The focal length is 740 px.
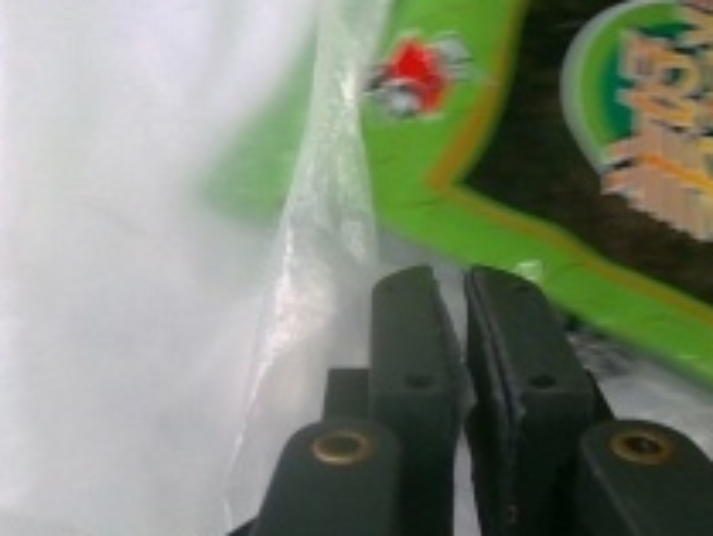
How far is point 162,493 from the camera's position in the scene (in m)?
0.115

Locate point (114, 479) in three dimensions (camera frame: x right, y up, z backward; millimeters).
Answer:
(-41, -36, -125)

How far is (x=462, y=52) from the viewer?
143mm

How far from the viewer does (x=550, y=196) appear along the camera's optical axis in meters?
0.139

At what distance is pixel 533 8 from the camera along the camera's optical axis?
0.480 feet

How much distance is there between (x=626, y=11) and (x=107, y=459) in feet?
0.431

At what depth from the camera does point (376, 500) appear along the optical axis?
63 millimetres

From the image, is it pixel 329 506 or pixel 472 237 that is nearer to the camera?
pixel 329 506

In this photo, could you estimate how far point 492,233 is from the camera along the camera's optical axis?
125 millimetres

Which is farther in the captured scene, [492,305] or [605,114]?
[605,114]

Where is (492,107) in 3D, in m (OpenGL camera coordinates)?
(0.026, 0.031, -0.142)

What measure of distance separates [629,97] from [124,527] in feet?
0.395

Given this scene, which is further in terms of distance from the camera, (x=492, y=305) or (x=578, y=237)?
(x=578, y=237)

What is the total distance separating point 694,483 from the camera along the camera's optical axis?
6.3 centimetres

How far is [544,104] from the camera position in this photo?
5.63 inches

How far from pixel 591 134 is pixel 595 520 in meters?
0.095

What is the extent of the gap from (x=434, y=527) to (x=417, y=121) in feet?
0.257
